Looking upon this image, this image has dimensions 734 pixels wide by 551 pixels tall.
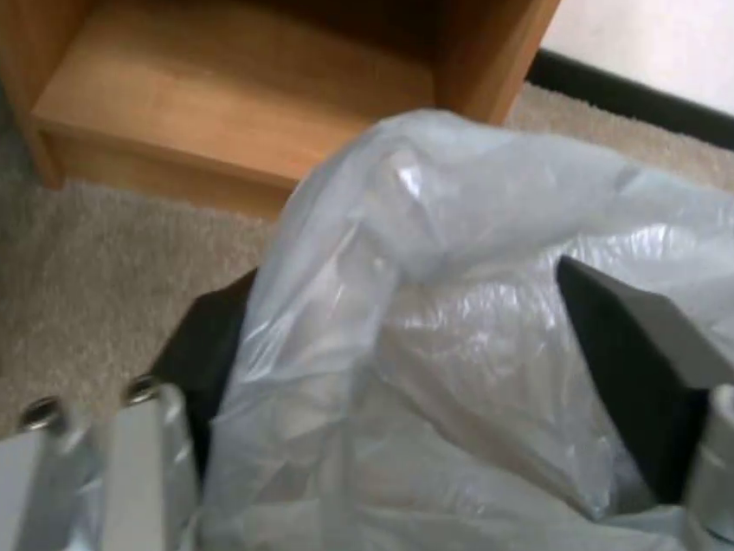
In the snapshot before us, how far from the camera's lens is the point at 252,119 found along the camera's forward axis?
42.7 centimetres

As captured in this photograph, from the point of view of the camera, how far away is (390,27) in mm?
545

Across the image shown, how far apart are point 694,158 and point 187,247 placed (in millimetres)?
822

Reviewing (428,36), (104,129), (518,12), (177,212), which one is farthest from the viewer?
(428,36)

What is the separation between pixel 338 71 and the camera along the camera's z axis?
1.606 ft

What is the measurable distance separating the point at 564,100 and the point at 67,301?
27.88 inches

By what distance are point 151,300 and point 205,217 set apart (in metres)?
0.082

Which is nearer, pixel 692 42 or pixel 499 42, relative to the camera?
pixel 499 42

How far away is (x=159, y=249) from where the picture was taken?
41.8 cm

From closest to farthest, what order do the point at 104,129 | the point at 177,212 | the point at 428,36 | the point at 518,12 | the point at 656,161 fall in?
the point at 518,12 < the point at 104,129 < the point at 177,212 < the point at 428,36 < the point at 656,161

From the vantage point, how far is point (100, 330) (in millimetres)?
377

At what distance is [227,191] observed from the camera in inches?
16.84

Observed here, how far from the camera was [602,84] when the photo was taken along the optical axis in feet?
2.242

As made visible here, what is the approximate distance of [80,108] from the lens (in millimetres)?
377

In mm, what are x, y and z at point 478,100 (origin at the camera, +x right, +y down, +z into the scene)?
(101, -119, 379)

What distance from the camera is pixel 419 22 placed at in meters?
0.563

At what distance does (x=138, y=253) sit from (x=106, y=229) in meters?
0.035

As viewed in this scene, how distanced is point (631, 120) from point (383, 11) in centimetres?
46.8

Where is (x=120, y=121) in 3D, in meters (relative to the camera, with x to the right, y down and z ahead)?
(-0.219, -0.103, 0.384)

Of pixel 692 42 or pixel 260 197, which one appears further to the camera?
pixel 692 42

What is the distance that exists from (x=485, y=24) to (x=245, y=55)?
25.1 centimetres

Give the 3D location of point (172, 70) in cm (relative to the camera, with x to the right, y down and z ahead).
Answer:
(-19.1, -15.2, 42.3)

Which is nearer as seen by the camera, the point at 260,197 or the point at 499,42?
the point at 499,42
